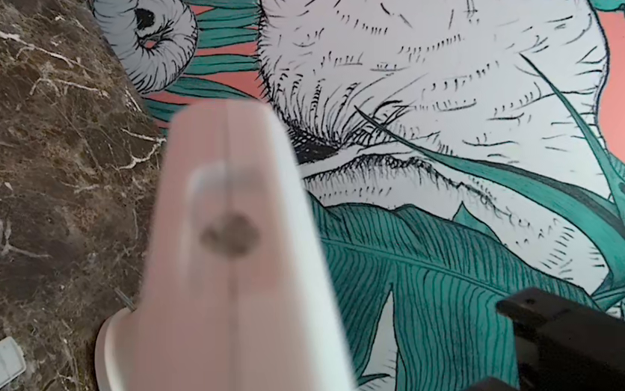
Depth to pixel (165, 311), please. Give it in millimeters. Maybe 52mm.
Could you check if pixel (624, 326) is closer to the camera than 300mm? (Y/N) Y
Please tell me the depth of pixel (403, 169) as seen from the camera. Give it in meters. About 0.792m from the camera.
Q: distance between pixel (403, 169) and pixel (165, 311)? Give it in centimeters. roughly 75.6cm
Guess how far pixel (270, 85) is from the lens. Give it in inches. Maybe 31.7in.
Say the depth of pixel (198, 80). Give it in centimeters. About 82.4cm.
